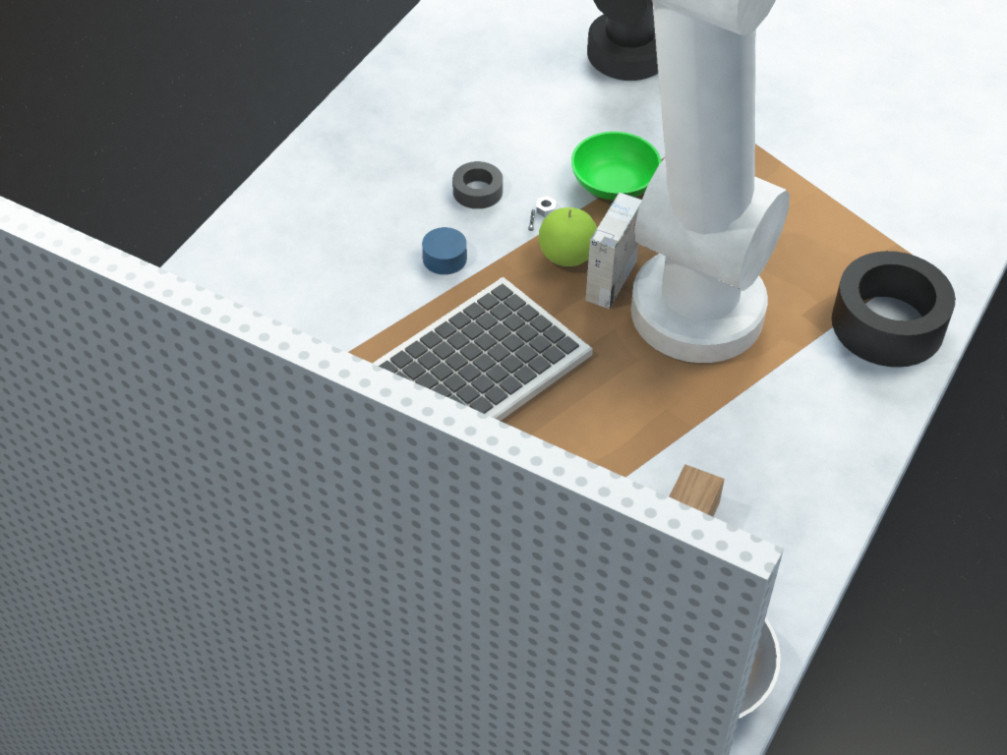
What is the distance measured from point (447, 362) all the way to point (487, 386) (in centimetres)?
4.9

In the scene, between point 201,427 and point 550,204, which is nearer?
point 201,427

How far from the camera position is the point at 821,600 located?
1392 mm

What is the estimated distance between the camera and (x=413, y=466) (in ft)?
2.762

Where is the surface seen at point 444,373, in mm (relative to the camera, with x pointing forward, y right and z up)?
(1530, -56, 4)

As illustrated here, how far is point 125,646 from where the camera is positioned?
4.130ft

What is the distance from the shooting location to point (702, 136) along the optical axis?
1313 millimetres

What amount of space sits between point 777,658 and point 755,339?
1.237ft

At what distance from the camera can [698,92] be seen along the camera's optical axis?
4.135 feet

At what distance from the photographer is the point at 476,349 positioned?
5.085ft

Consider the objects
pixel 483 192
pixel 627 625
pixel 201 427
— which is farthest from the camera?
pixel 483 192

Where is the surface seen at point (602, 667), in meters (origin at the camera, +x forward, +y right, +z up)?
(0.888, 0.055, -0.162)

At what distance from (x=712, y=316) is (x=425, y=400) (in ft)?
2.549

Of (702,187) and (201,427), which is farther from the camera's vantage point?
(702,187)

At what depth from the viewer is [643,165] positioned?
1.730 m

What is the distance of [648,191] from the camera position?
147.1cm

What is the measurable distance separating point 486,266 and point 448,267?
4.1 centimetres
